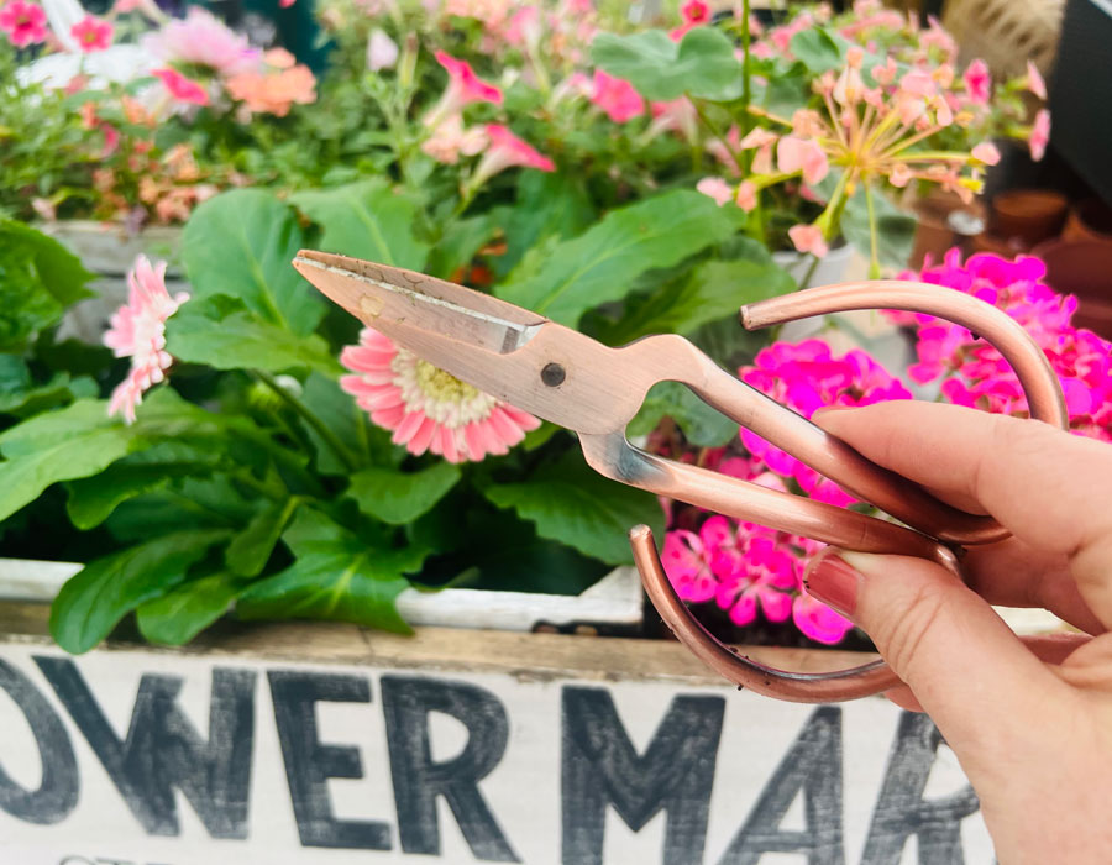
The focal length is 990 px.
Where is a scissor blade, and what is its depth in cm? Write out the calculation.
Pixel: (419, 304)
Endpoints: (295, 267), (533, 336)
Size in the image = sqrt((533 - 295)^2 + (336 - 267)^2) = 248 px
True size ≈ 5.9 cm
Distance from the camera = focal length * true size / size in the image = 990 * 5.9 / 248 = 23.6 cm
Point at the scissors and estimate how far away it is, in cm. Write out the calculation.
Pixel: (620, 392)
Endpoints: (293, 262), (1003, 534)
Size in the image = sqrt((1003 - 293)^2 + (534 - 262)^2) = 760 px
True size ≈ 18.4 cm
Distance from the camera = focal length * true size / size in the image = 990 * 18.4 / 760 = 24.0 cm
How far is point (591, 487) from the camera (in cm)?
33.4
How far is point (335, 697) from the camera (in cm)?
32.4
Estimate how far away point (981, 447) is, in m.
0.237
